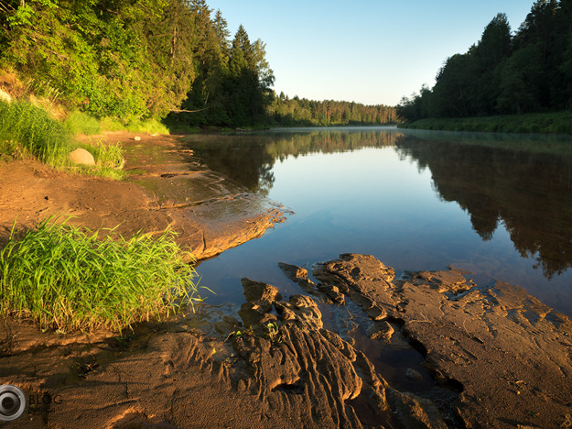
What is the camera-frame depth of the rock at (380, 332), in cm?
333.2
